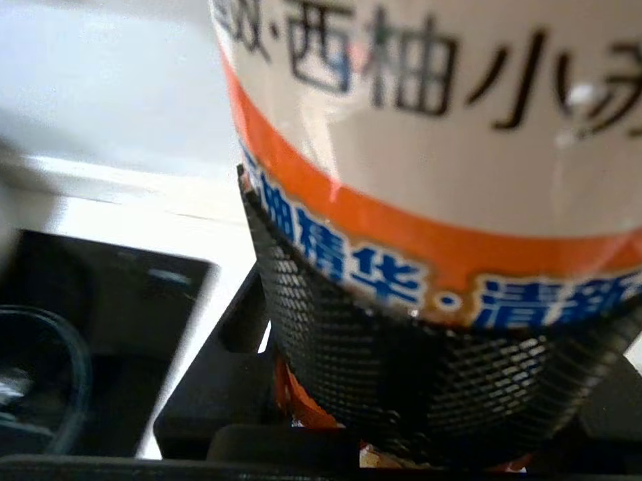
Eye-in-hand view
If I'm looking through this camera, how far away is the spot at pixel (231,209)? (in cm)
I'd estimate 48.2 centimeters.
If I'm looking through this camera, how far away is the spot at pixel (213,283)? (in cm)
I'd estimate 45.2 centimeters.
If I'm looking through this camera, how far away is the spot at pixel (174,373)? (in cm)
I'd estimate 40.5 centimeters.
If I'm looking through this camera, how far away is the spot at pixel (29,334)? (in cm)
I'd estimate 41.8 centimeters.
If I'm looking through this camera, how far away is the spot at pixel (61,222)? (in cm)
I'd estimate 48.1 centimeters.
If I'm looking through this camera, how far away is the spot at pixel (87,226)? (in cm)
I'd estimate 48.2 centimeters.
